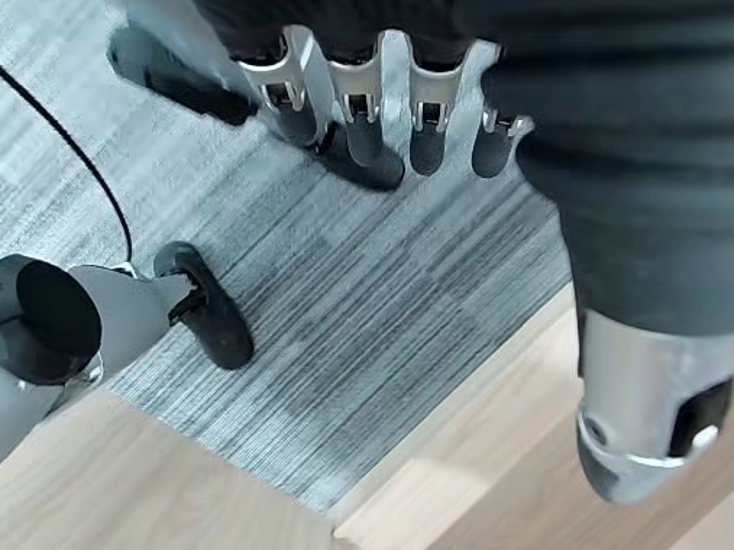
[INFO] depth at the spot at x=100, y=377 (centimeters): 37.2
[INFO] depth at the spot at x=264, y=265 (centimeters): 61.3
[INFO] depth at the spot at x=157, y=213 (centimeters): 61.5
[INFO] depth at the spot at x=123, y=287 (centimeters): 45.0
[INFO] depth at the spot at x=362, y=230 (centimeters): 59.8
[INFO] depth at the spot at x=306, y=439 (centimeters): 63.0
